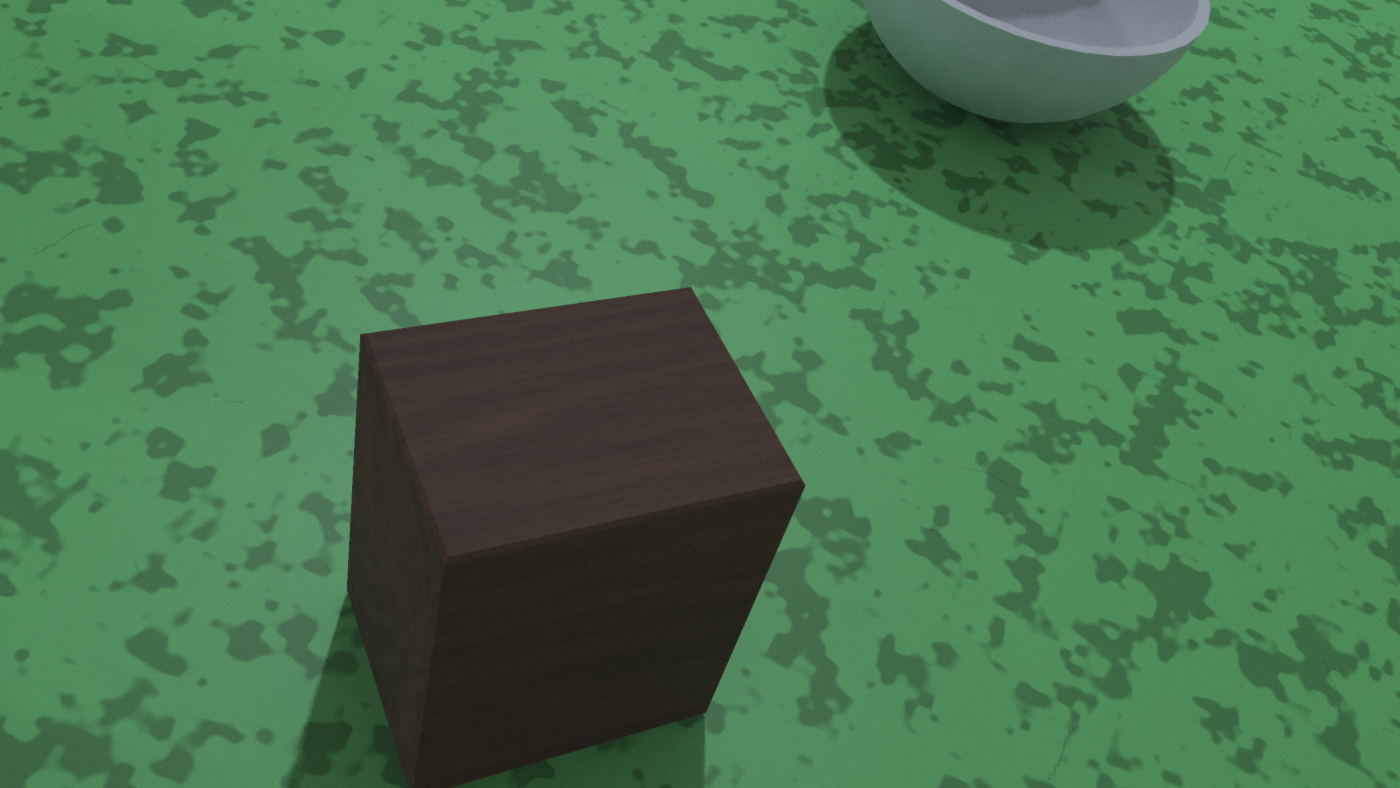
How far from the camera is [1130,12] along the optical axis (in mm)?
340

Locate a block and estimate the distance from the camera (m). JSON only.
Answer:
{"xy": [555, 527], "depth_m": 0.147}

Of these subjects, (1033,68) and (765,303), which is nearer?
(765,303)

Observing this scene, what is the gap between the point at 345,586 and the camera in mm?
200

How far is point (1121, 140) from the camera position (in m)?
0.334

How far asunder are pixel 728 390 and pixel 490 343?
0.098 feet

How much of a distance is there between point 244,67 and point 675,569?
0.563 feet

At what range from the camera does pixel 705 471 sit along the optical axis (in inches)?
6.20

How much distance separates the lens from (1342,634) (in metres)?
0.238

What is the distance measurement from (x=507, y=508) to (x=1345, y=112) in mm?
311

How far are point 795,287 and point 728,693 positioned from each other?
3.75 inches

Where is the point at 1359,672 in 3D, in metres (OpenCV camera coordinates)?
(0.114, 0.048, 0.233)

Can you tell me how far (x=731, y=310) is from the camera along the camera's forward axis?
0.854 feet

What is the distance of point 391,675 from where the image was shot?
0.586ft

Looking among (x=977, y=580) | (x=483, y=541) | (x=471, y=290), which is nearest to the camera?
(x=483, y=541)

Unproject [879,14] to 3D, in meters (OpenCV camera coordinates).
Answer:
(0.041, -0.087, 0.309)

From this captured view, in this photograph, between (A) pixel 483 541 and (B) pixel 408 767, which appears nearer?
(A) pixel 483 541

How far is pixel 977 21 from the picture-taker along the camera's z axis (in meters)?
0.287
